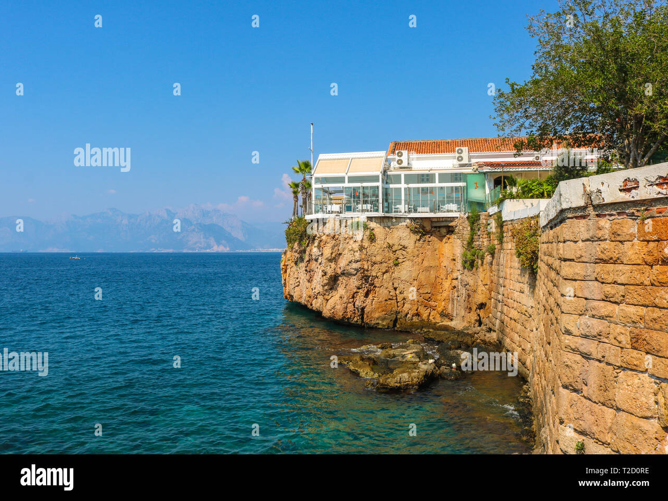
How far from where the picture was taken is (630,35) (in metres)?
16.5

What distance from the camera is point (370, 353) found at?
22.9 m

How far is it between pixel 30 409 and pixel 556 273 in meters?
19.8

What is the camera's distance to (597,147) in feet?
67.5

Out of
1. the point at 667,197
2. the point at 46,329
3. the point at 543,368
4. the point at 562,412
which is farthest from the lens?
the point at 46,329

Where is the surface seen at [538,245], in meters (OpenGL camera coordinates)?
(7.34, 0.18, -14.99)

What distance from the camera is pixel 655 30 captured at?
52.6 ft

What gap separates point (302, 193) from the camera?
1542 inches

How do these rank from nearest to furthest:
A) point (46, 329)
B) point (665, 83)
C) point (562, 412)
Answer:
point (562, 412) → point (665, 83) → point (46, 329)

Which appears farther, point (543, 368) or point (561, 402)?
point (543, 368)

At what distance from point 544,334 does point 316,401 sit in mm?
9720

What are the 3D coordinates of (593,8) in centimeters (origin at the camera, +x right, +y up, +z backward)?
(1124, 1046, -1807)

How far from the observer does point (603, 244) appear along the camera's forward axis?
659 cm

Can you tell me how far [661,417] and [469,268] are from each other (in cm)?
2088

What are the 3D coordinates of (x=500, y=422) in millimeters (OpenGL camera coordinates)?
(5678, -5846, -14248)

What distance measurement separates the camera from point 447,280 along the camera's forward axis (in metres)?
29.5

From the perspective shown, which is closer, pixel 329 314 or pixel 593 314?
pixel 593 314

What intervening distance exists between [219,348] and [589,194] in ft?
78.5

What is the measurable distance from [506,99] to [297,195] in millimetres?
23175

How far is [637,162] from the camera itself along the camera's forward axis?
1746 centimetres

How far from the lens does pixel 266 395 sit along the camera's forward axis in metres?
18.2
